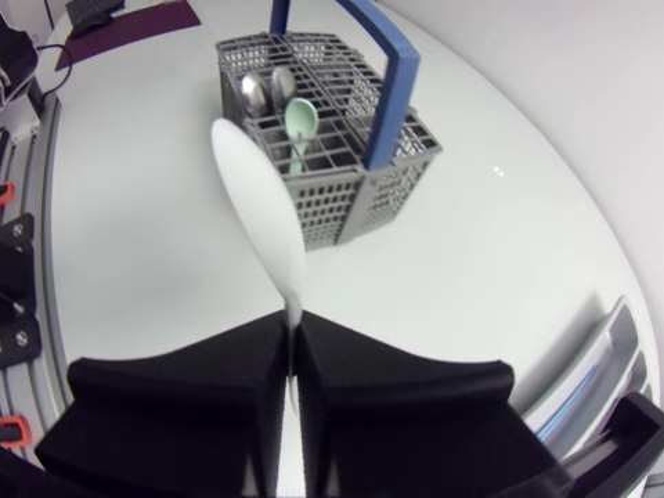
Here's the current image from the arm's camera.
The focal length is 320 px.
Q1. Estimate the distance from the camera to point x=494, y=235. Measure in centimeters. Return JSON.
A1. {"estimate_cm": 37.7}

Q2. Point x=181, y=201 and the green spoon @ x=298, y=126: which one is nearer to the camera? Return JSON.
A2. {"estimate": "green spoon @ x=298, y=126"}

Q3. Estimate, in the real 3D scene, the distance from point x=314, y=170 to the green spoon @ x=298, y=126. Measure in centimeters. Return JSON.
A3. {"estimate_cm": 3.5}

Q4. Find the distance between point x=410, y=350 and the camera. Measure in centimeters. Return JSON.
A4. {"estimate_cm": 28.6}

Q5. Camera-to-point x=426, y=15 range? Measure in centimeters. Return JSON.
A5. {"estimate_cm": 66.8}

Q6. I need to know which is nearer the camera, point x=105, y=76 or point x=314, y=170. Return JSON.
A6. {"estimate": "point x=314, y=170"}

